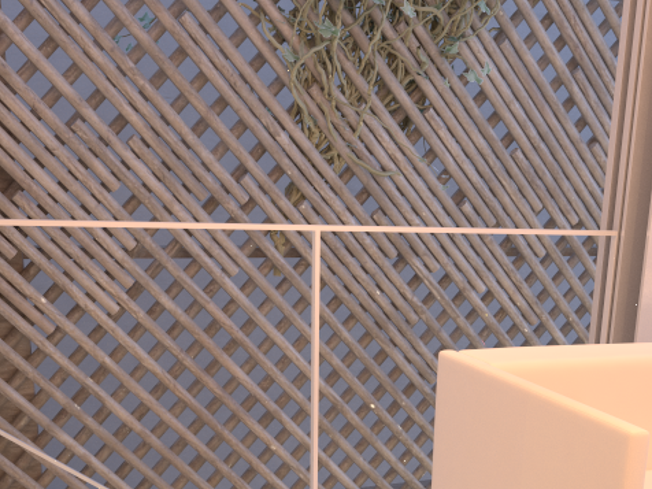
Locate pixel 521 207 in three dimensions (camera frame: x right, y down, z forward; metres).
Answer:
(0.62, -0.11, 3.78)

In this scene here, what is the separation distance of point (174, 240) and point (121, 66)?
45cm

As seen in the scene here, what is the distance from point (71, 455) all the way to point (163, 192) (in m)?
0.77

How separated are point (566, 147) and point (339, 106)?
2.65 ft

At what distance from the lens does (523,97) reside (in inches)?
147

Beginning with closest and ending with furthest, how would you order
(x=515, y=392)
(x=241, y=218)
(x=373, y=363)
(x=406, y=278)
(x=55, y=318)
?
(x=515, y=392) → (x=55, y=318) → (x=241, y=218) → (x=373, y=363) → (x=406, y=278)

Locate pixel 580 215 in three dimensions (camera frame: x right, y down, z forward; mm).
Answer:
(836, -91, 3887)

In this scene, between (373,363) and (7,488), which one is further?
(373,363)

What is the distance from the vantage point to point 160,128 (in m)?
3.26

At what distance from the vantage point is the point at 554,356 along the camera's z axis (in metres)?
1.58

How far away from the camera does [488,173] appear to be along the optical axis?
371 centimetres

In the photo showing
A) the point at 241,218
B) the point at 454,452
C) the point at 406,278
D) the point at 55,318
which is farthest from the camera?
the point at 406,278

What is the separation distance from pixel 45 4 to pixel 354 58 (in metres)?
0.85

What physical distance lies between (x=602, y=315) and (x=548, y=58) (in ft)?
5.81

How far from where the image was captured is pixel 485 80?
367 centimetres

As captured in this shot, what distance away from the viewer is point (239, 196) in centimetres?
337

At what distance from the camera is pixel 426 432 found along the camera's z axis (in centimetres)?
371

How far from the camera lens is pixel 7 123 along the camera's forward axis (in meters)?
3.10

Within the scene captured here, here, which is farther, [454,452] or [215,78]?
[215,78]

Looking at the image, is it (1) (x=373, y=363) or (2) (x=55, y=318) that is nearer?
(2) (x=55, y=318)

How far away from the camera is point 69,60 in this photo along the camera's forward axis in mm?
4632

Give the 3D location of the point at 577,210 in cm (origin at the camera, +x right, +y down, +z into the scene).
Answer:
(82, -11, 388)

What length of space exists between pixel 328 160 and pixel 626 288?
1563 mm
